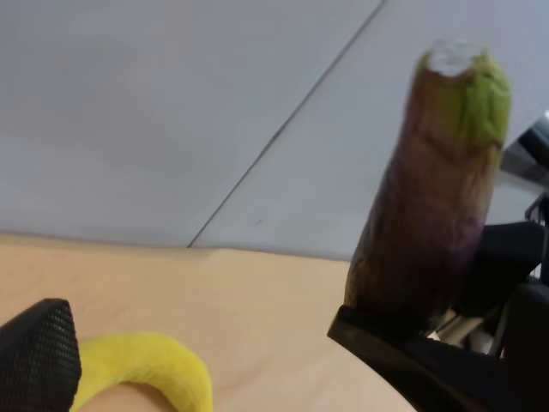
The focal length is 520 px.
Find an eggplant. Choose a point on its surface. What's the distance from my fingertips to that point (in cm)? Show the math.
Where the fingertips would meet: at (293, 328), depth ≈ 12.0 cm
Eggplant: at (428, 197), depth ≈ 16.1 cm
Forward = object depth − fingertip depth = 16.1 − 12.0 = 4.1 cm
Right of the fingertips ≈ 4.3 cm
Down from the fingertips ≈ -3.1 cm
Distance = √(forward² + right² + down²) = √(4.1² + 4.3² + (-3.1)²) = 6.7 cm
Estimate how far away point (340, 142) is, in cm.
63.0
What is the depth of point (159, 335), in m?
0.496
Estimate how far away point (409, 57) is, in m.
0.560
